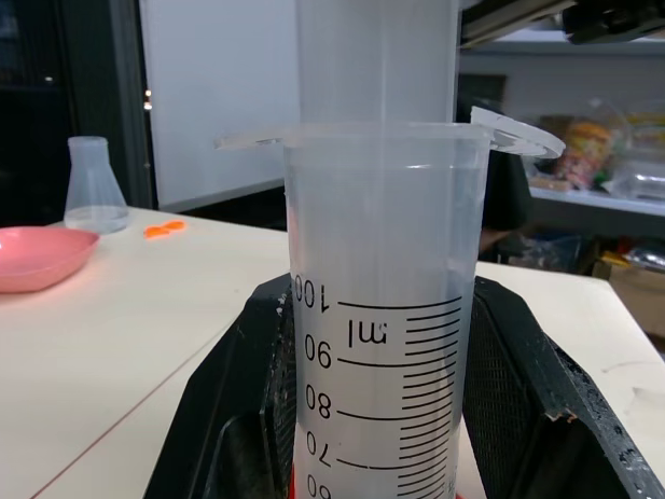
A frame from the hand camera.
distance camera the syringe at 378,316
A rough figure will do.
7 centimetres
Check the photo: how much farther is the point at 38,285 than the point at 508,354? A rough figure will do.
38 centimetres
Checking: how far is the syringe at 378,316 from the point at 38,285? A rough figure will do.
50 centimetres
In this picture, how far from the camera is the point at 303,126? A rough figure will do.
7 centimetres
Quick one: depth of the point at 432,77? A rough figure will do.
7 centimetres
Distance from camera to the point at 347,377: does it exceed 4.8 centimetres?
yes
